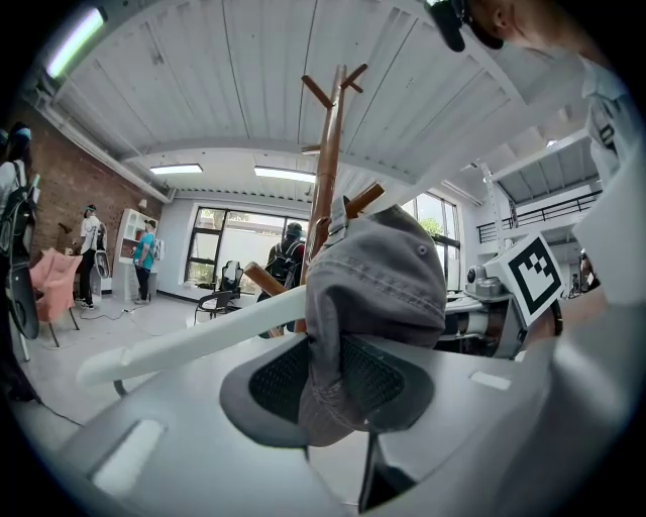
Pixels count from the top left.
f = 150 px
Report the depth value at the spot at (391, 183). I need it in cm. 253.4 cm.
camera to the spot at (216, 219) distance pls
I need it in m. 3.586 m.
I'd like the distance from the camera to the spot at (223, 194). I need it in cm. 338.8 cm.
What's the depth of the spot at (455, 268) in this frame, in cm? 440.3 cm.
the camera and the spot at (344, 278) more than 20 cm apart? No.
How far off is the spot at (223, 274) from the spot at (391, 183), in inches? 156.1 in.
